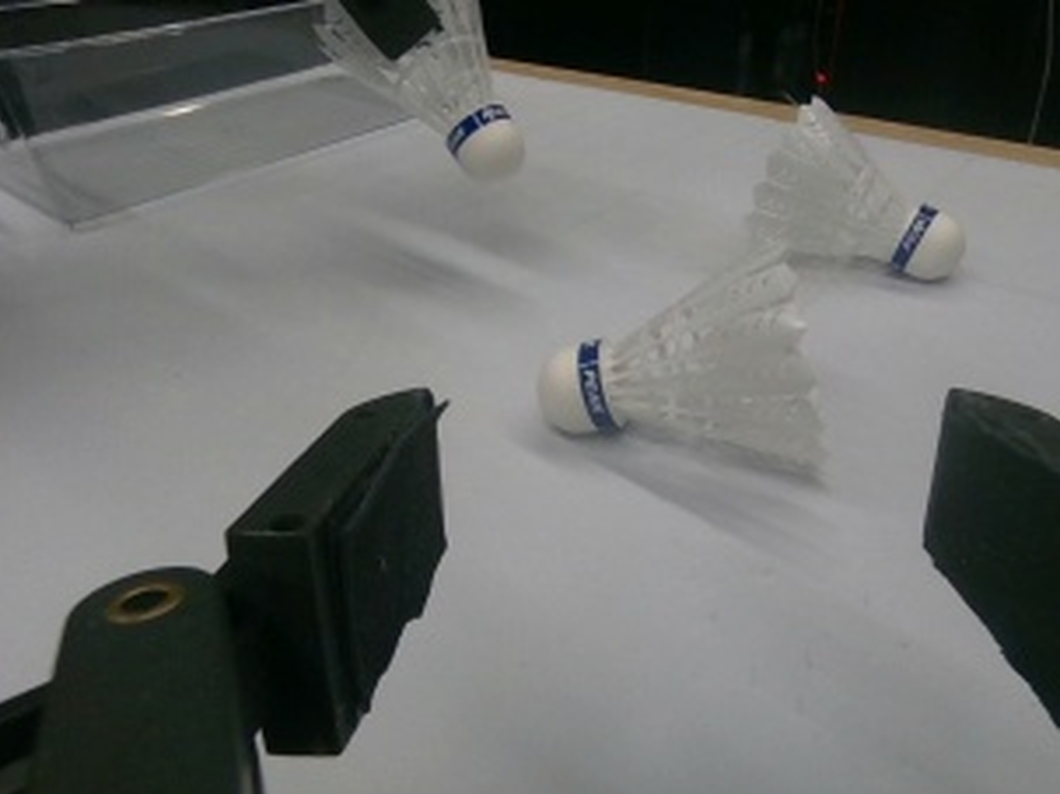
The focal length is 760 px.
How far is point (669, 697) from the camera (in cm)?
15.5
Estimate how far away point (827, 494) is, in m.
0.202
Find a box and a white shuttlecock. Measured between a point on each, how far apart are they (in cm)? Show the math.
Box: at (110, 99), depth ≈ 34.6 cm
White shuttlecock: at (834, 211), depth ≈ 28.9 cm
Gap in the image plane ≈ 32.3 cm
Depth gap = 34.6 − 28.9 = 5.7 cm
Total distance = √(gap in the image plane² + depth gap²) = √(32.3² + 5.7²) = 32.8 cm
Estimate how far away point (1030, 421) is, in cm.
9.2
